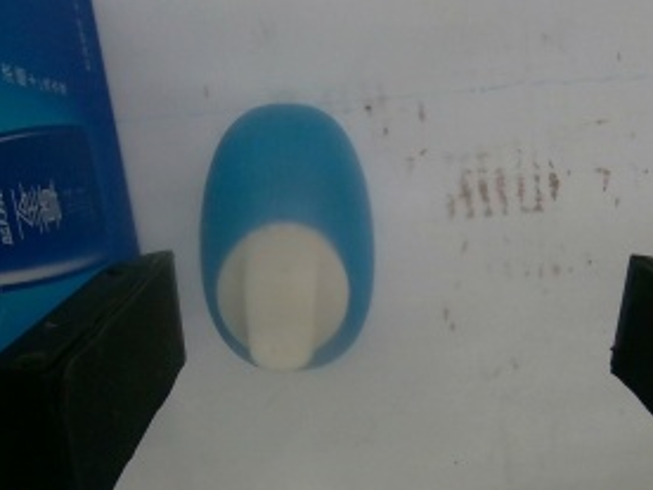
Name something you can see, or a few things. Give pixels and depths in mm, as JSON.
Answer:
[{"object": "bottle", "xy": [287, 235], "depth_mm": 128}]

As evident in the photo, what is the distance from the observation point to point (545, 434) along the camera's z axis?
1.145 feet

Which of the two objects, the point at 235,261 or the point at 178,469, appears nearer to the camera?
the point at 235,261

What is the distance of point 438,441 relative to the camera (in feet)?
1.141

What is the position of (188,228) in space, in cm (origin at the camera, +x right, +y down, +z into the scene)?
(-8.4, -1.0, 31.5)

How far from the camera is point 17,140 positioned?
0.642 feet

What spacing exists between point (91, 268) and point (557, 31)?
288mm

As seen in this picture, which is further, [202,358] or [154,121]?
[202,358]

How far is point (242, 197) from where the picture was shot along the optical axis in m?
0.144

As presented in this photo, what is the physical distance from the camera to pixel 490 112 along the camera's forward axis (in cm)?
30.6

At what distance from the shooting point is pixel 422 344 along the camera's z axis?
334 mm

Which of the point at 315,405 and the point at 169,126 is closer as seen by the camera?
the point at 169,126

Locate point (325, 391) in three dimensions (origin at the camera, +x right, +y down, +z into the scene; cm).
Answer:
(0.0, 9.7, 33.9)

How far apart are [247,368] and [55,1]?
0.227 metres

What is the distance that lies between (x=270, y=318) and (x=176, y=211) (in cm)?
20.9

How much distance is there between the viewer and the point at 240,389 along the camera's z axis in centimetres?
33.7

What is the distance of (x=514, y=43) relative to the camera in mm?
299

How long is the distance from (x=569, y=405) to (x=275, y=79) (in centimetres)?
28.9
